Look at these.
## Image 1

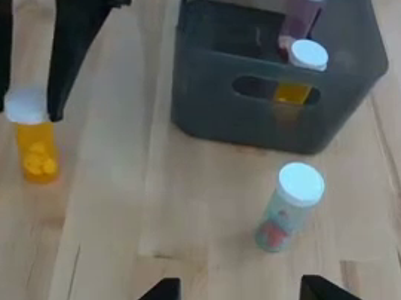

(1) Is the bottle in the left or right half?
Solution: Left.
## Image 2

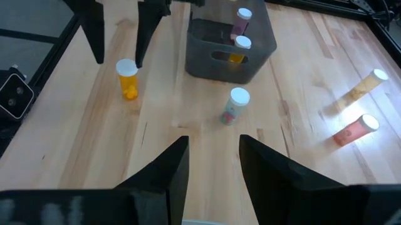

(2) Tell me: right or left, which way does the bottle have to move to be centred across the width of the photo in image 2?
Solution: Right.
